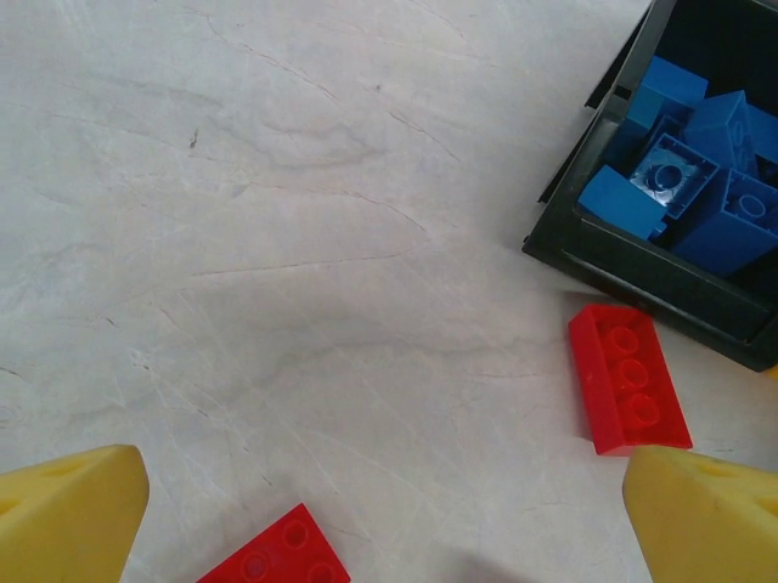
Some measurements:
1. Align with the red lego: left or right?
right
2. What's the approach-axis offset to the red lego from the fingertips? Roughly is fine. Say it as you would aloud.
ten centimetres
